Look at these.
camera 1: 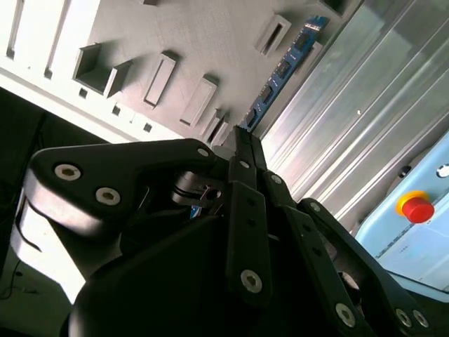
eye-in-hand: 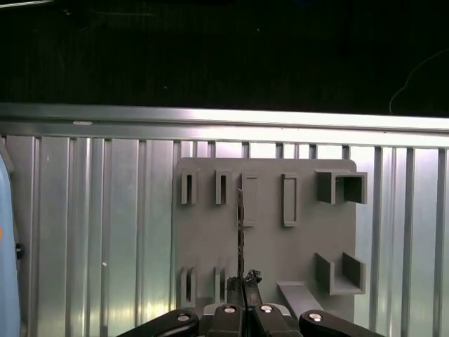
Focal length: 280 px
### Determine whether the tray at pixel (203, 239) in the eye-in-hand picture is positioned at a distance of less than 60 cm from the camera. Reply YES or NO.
YES

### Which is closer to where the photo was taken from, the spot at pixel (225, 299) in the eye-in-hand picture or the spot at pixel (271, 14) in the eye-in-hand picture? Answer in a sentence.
The spot at pixel (225, 299) in the eye-in-hand picture is closer.

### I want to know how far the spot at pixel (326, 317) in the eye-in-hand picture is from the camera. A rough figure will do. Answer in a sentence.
It's roughly 11 cm from the lens.

